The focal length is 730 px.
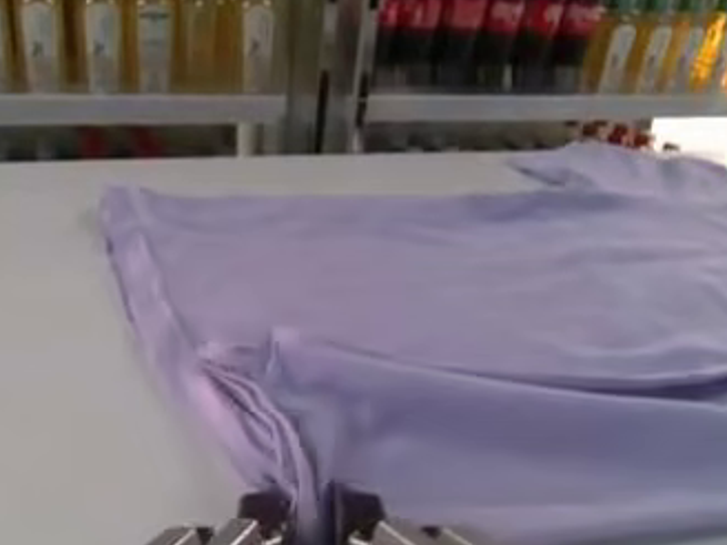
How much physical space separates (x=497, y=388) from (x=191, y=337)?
0.127 m

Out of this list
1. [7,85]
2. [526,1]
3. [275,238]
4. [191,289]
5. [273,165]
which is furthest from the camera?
[526,1]

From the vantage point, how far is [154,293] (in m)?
0.333

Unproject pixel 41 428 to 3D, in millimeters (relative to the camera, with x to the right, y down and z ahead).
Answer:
(-116, 56, 246)

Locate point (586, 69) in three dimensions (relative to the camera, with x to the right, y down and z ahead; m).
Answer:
(0.363, -0.333, 1.307)

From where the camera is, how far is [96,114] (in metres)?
0.961

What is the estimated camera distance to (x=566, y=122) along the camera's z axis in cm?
154.1

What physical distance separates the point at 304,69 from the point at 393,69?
0.588 ft

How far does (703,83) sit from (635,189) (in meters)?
0.927

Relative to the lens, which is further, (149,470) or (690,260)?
(690,260)

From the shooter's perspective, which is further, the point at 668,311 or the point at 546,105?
the point at 546,105

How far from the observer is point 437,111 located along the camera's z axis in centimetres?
117.9

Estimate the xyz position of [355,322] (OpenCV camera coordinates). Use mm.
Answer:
(-5, 24, 345)

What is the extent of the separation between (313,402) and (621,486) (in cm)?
11.1

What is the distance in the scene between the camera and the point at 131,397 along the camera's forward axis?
0.271 meters

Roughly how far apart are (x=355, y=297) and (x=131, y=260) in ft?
0.378

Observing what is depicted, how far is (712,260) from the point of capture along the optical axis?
0.467 metres

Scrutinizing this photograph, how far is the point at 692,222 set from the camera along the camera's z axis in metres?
0.537

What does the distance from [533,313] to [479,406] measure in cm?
11.1

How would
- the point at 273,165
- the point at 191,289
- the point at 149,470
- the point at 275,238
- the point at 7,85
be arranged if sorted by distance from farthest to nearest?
the point at 7,85
the point at 273,165
the point at 275,238
the point at 191,289
the point at 149,470

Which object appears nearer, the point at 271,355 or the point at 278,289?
the point at 271,355

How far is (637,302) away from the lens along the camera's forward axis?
0.403 meters

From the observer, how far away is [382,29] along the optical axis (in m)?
1.107
